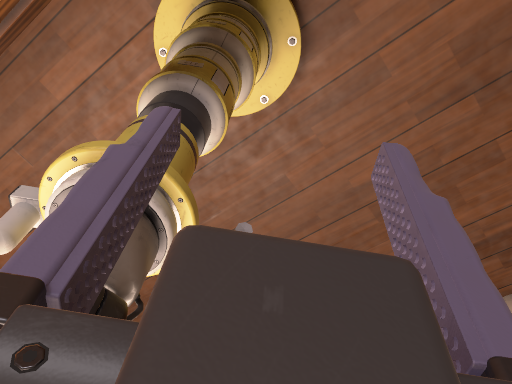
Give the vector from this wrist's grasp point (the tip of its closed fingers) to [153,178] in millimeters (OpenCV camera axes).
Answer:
(-43, 15, -32)

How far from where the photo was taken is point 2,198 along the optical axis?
61.68 inches

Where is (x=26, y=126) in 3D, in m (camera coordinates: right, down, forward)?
(-0.784, -0.224, 1.391)

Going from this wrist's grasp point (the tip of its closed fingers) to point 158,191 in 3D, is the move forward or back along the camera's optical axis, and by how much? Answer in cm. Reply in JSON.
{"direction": "forward", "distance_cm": 25.2}

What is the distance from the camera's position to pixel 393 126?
128.1cm

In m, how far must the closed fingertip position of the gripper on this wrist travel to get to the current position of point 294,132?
1.172

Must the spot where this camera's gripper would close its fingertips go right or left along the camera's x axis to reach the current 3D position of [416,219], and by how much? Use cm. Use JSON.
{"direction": "right", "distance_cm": 3.7}

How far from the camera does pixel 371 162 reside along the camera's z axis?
4.442 ft

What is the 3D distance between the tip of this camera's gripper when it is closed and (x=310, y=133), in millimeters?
1174

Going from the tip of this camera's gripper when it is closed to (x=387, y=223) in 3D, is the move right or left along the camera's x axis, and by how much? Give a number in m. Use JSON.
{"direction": "right", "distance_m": 0.036}

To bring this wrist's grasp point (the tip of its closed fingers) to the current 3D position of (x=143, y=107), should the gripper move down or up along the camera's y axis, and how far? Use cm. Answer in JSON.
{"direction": "up", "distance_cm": 12.0}

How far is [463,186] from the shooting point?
1372mm

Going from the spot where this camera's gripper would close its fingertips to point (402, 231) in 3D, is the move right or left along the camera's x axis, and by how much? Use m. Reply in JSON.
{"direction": "right", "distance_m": 0.035}

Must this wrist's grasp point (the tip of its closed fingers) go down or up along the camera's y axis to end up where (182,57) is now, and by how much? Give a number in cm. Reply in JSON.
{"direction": "up", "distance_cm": 22.7}

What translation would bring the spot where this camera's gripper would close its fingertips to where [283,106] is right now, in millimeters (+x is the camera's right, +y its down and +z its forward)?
(77, -248, 1110)

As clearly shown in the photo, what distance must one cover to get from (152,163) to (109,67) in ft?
4.130

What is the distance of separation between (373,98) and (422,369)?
4.217ft

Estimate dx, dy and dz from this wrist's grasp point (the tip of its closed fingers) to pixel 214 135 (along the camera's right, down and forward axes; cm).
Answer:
(-8.0, -7.6, 52.6)

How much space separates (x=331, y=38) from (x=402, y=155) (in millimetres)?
1103

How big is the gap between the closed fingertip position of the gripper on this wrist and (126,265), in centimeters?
25.5
